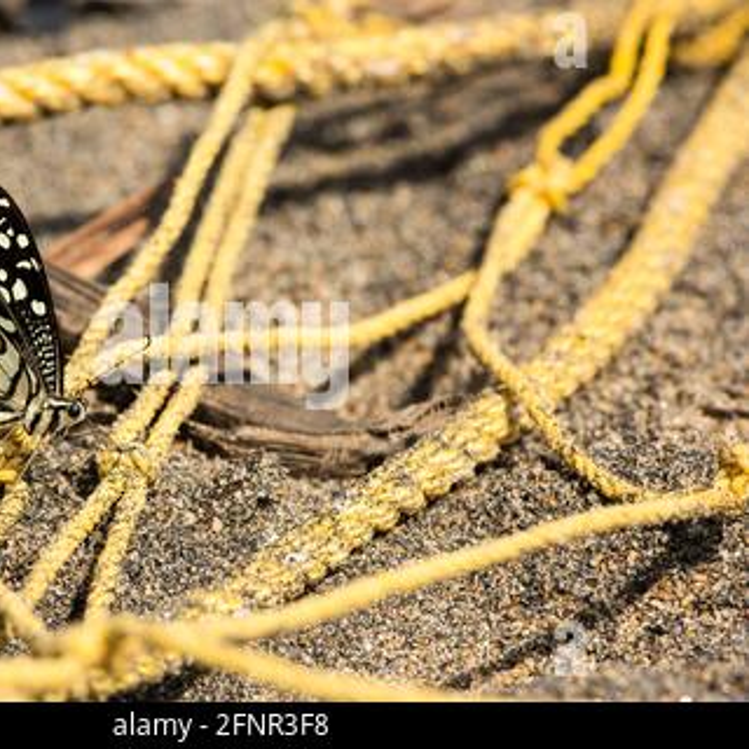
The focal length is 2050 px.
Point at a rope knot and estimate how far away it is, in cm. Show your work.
Location: (546, 181)
Opposite edges: (513, 179), (574, 186)
Size in pixels = sqrt((574 - 513)^2 + (186 - 179)^2) = 61 px
Actual size: about 1.5 cm
Distance from the camera = focal length * actual size / size in pixels = 2050 * 1.5 / 61 = 50.4 cm
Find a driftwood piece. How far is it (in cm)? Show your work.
Location: (268, 413)
Opposite edges: (62, 324), (380, 459)
Size in pixels = sqrt((380 - 62)^2 + (459 - 324)^2) = 345 px
Actual size: about 7.2 cm
Distance from the camera = focal length * actual size / size in pixels = 2050 * 7.2 / 345 = 42.8 cm
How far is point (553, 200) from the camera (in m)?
0.490
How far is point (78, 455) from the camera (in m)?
0.411
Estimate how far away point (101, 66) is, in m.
0.482
